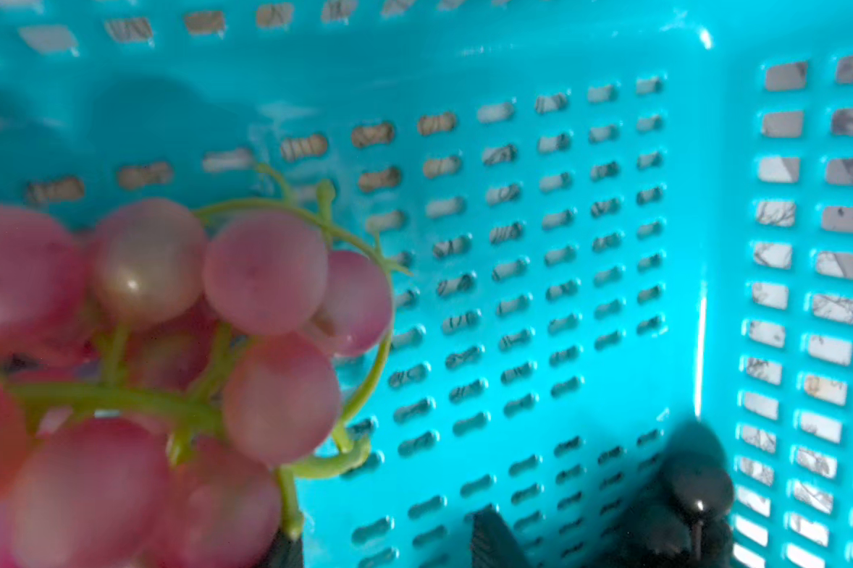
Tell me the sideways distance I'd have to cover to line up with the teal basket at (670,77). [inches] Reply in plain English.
The left/right gap between the gripper fingers and the teal basket measures 3.0 inches to the right.
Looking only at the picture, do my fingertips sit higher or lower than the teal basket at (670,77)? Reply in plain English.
In the picture, the fingertips appear lower than the teal basket at (670,77).
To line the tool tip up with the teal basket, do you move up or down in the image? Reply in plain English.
Judging by the wrist camera, the tool tip reaches alignment with the teal basket by moving up.
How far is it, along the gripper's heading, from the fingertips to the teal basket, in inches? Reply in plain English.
Along the gripper's pointing direction, the teal basket lies ahead of the fingertips by 2.8 inches.
